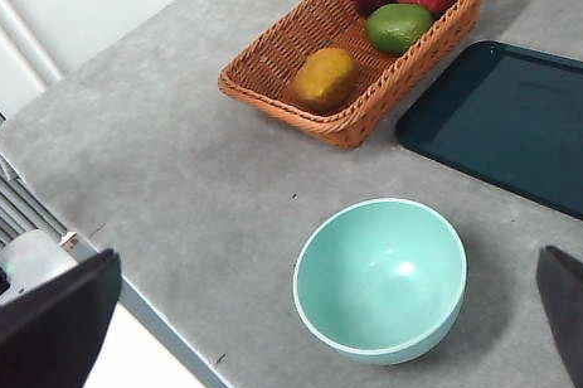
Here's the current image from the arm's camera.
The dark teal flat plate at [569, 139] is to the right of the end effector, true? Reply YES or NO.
YES.
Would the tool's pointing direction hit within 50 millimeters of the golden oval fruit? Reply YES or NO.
NO.
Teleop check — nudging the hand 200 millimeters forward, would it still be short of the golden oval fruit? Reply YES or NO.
YES.
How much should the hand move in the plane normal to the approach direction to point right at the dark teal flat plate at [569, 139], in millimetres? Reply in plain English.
Shift 204 millimeters to the right and 111 millimeters down.
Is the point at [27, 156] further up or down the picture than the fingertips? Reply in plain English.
In the picture, the point at [27, 156] appears further up.
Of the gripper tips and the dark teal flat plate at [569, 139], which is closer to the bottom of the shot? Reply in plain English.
The gripper tips are nearer the bottom of the shot than the dark teal flat plate at [569, 139].
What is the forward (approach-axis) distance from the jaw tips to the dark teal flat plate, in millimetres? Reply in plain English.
The dark teal flat plate is 343 millimeters ahead.
